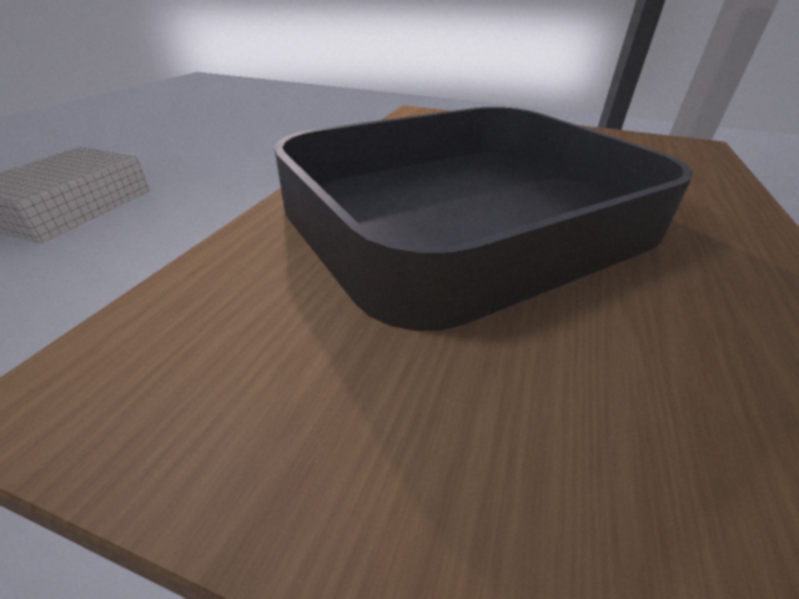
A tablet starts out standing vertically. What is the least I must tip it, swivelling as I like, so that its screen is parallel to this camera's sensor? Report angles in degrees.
38
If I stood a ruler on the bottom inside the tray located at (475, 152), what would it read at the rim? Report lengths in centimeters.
5.6
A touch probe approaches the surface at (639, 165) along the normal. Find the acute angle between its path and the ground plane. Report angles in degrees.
0
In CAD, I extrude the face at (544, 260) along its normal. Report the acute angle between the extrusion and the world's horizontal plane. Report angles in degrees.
0
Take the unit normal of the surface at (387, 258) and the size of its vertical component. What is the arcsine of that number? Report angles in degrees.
0
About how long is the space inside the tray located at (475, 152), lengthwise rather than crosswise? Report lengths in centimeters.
31.8
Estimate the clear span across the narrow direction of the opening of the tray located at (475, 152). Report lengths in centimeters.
25.9
